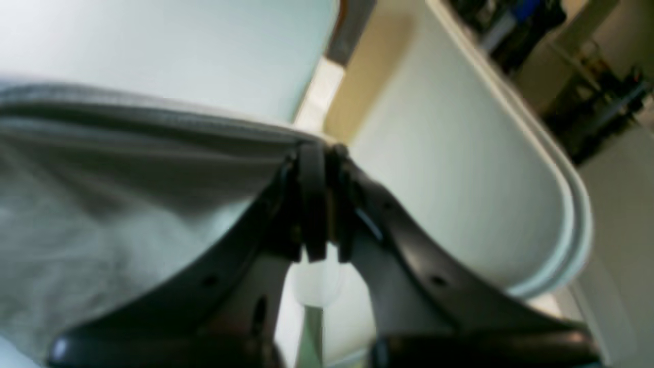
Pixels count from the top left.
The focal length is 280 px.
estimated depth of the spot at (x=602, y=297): 93.7 cm
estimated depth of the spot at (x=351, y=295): 49.6 cm
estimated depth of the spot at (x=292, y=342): 49.6 cm
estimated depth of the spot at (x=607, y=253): 98.3 cm
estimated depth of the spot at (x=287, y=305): 53.3 cm
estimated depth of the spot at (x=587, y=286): 98.2 cm
